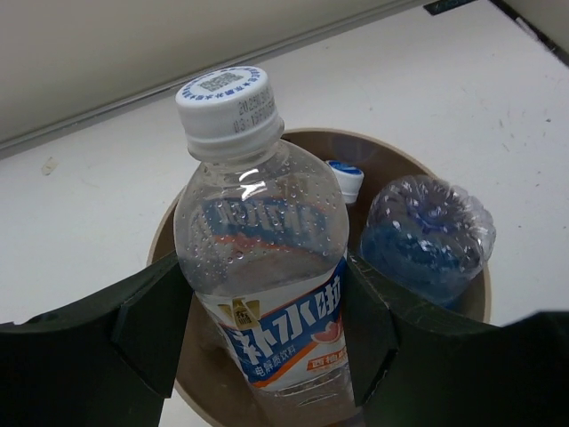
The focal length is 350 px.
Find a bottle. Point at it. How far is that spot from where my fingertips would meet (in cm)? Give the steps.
Where the fingertips would meet: at (265, 256), depth ≈ 14.9 cm
Bottle: at (261, 215), depth ≈ 11.4 cm
Ahead = object depth - fingertip depth = 11.4 - 14.9 = -3.5 cm
Right of the fingertips ≈ 0.0 cm
Down from the fingertips ≈ -1.7 cm
Distance = sqrt(ahead^2 + right^2 + down^2) = sqrt((-3.5)^2 + 0.0^2 + (-1.7)^2) = 3.9 cm
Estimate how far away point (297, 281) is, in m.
0.118
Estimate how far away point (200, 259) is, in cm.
11.7
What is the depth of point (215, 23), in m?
0.571
